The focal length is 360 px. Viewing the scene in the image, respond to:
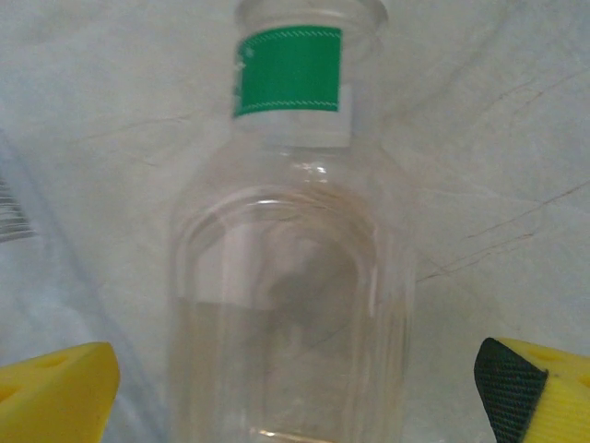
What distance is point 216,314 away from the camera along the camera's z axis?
137 mm

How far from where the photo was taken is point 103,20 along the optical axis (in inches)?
5.63

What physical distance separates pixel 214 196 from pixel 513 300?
10.8 centimetres

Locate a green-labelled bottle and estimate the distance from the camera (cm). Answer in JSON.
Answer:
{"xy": [287, 278], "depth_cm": 13.1}

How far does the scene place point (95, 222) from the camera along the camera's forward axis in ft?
0.48

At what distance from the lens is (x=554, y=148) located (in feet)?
0.37

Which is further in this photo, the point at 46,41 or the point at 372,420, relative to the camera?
the point at 46,41

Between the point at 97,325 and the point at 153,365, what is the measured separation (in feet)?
0.10

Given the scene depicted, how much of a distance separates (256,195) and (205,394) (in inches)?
3.13

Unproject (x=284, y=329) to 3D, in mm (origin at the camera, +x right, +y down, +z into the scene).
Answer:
(-2, 39, 132)

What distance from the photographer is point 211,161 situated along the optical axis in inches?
5.33

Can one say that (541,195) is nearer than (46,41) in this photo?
Yes

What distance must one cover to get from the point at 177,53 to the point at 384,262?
10.9 cm

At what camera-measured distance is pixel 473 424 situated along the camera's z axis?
0.12m

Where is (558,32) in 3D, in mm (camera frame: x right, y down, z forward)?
(82, -58, 110)

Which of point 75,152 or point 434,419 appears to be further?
point 75,152

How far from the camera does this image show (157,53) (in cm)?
13.9

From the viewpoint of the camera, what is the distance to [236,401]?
0.14 metres
